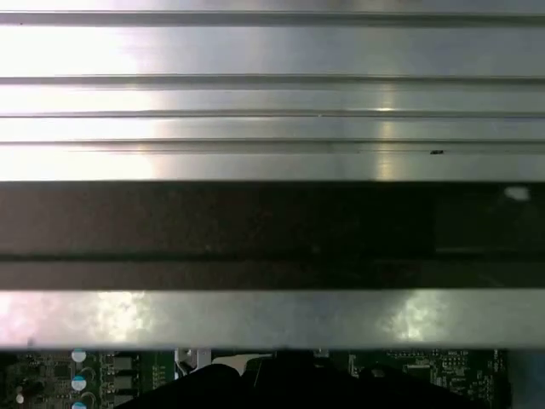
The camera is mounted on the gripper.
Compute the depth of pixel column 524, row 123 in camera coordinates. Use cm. 21.7
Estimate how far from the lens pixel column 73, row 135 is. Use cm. 21.4
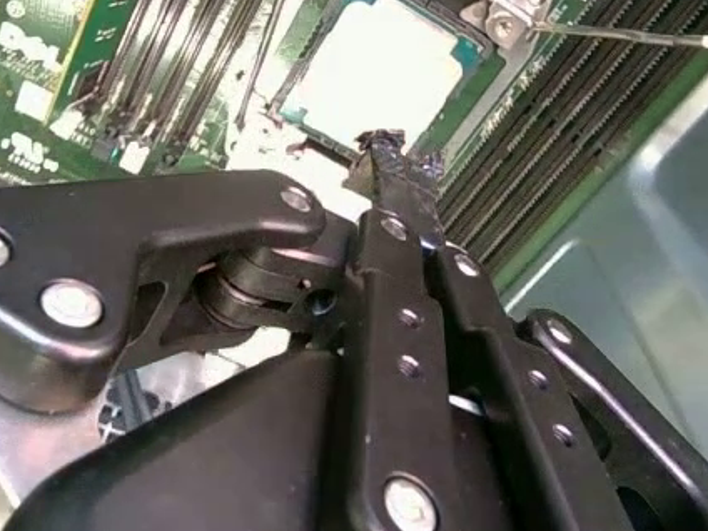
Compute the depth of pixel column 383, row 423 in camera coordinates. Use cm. 7.1
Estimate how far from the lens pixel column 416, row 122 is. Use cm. 21.6
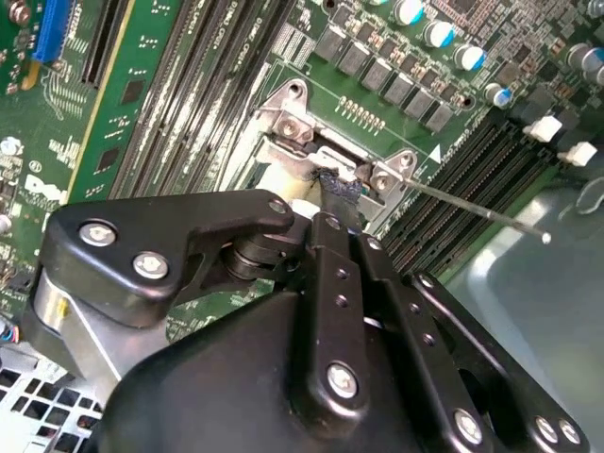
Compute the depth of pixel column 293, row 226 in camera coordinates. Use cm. 12.0
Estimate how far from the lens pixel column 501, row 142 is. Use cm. 15.4
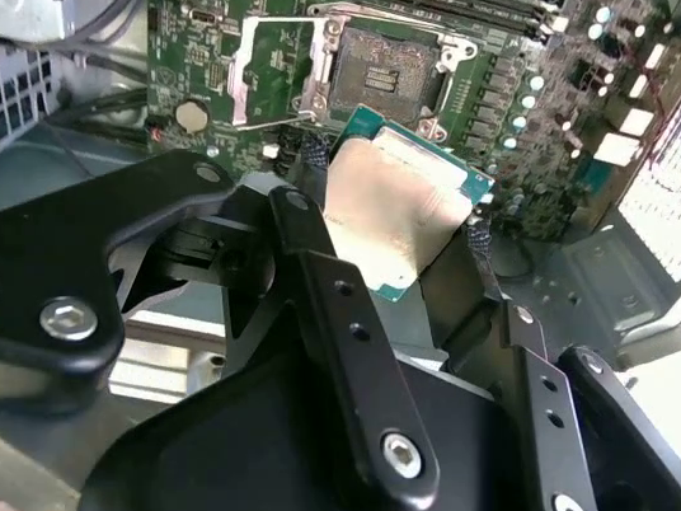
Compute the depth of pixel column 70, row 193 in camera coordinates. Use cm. 8.0
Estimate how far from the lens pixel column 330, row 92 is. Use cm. 31.2
